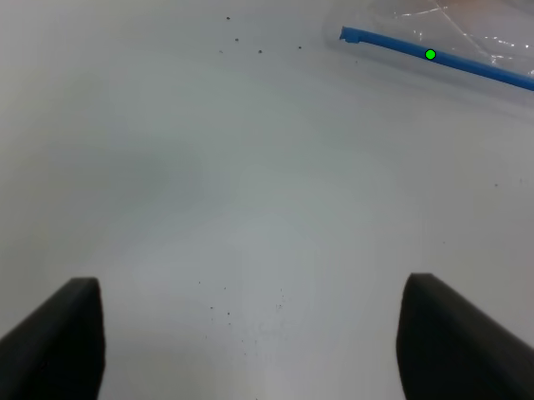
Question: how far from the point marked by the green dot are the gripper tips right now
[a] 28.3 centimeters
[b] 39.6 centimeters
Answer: b

